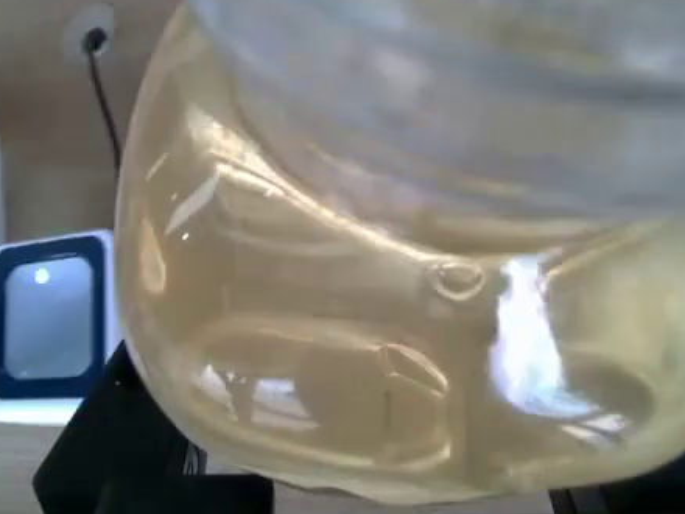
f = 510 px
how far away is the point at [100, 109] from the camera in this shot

approximately 418 mm

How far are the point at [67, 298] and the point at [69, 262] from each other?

approximately 21 mm

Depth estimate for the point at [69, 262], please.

approximately 290 mm

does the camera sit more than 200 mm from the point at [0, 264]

yes

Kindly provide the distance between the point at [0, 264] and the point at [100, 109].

approximately 174 mm

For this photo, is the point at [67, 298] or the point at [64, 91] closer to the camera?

the point at [67, 298]

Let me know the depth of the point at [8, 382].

approximately 283 mm

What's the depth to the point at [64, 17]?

approximately 472 mm

